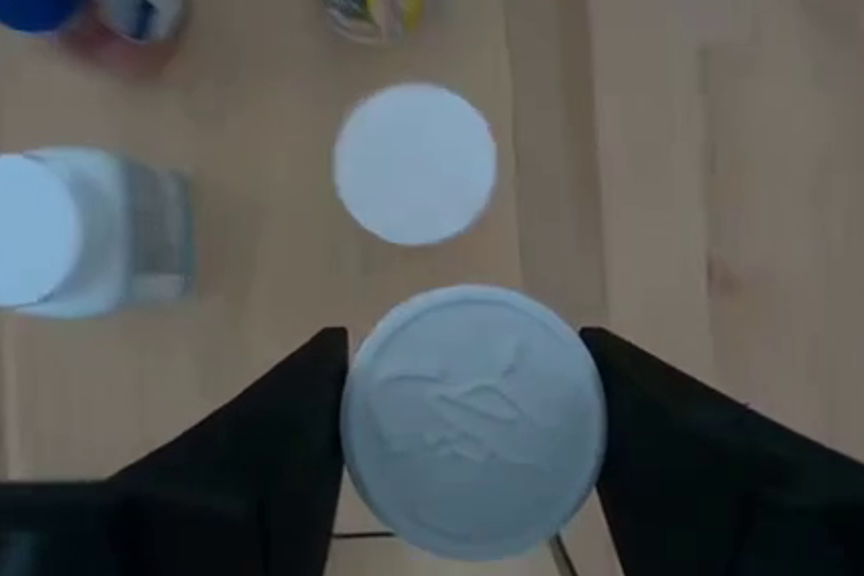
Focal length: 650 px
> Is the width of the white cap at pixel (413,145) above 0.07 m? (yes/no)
no
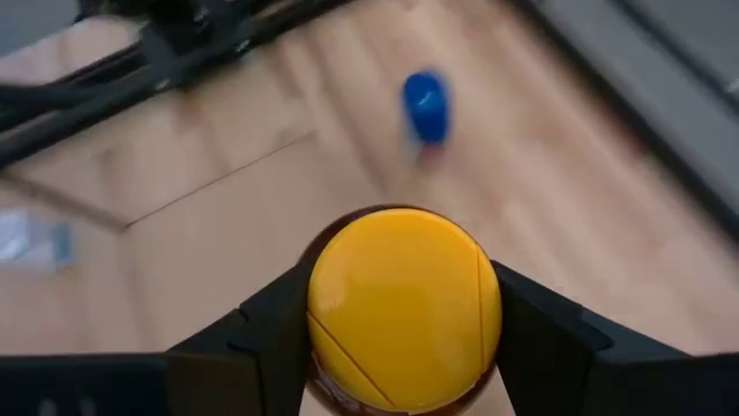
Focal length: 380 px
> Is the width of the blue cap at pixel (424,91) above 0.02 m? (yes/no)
yes
